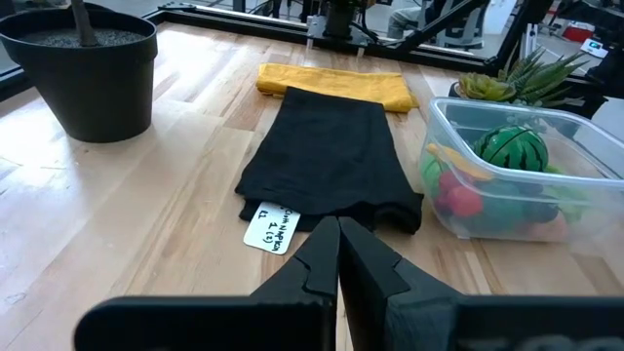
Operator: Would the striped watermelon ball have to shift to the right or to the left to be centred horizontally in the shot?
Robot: left
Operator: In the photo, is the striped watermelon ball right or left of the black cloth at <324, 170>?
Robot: right
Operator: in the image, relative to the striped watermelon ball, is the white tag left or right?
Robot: left
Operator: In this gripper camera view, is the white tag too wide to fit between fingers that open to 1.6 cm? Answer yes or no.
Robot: yes
